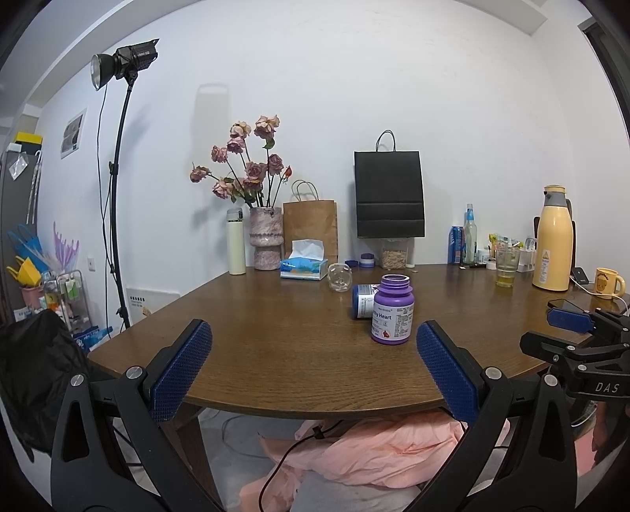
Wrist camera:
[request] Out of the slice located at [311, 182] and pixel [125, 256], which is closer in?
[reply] No slice visible
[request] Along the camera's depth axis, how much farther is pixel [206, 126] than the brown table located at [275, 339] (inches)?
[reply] 19.8
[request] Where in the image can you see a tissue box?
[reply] [303, 268]
